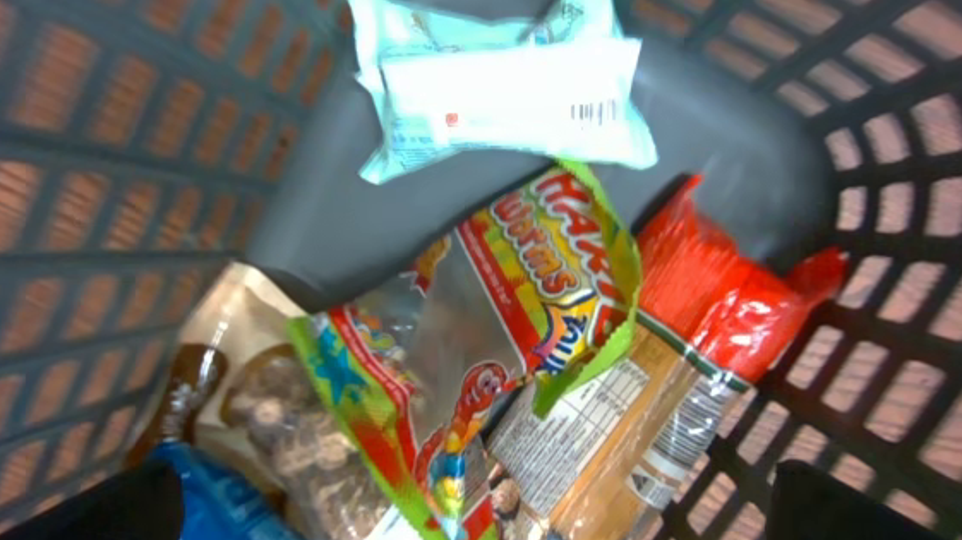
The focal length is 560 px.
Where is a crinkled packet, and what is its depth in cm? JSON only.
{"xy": [501, 318], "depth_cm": 21.8}
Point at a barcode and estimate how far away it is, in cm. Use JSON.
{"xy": [688, 434], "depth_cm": 22.4}
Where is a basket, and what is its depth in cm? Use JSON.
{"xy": [115, 95], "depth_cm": 15.2}
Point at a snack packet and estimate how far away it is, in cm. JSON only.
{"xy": [402, 31], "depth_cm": 22.0}
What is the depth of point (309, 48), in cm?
21.9
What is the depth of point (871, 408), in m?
0.183
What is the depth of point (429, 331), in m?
0.239
